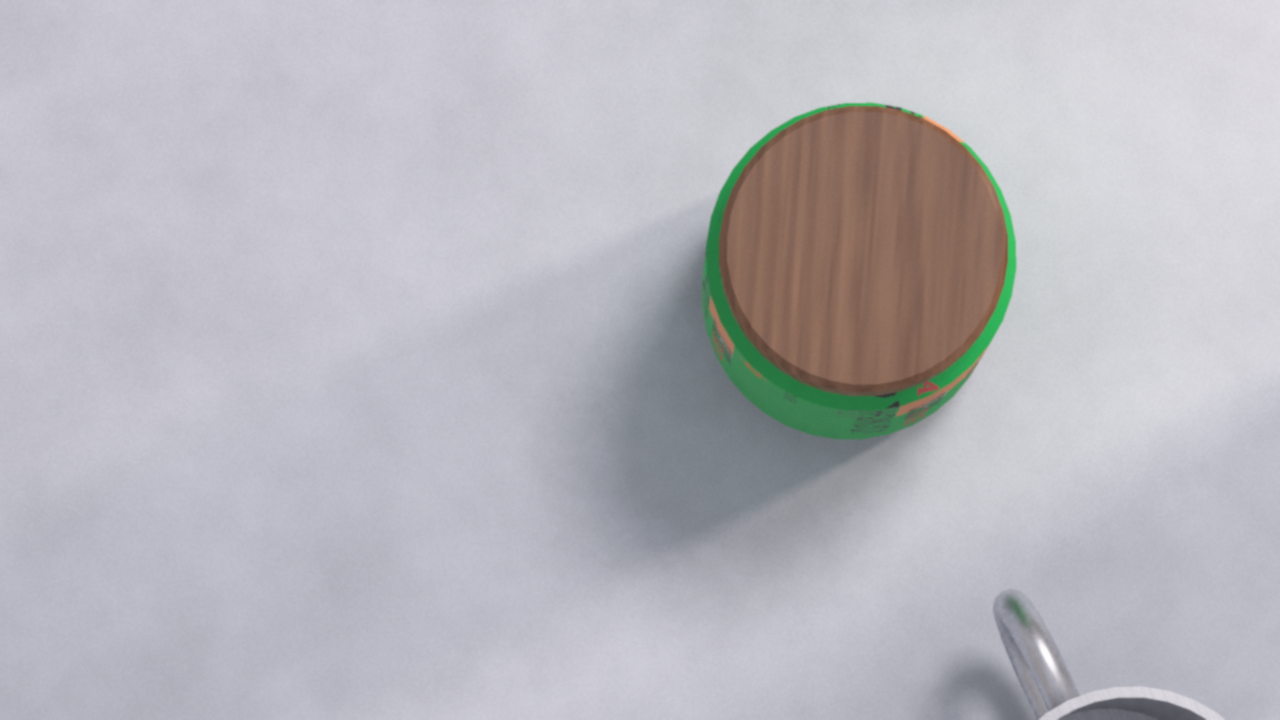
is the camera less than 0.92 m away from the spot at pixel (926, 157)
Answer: No.
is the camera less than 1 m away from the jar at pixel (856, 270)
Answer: No.
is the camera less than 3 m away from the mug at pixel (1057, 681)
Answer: Yes.
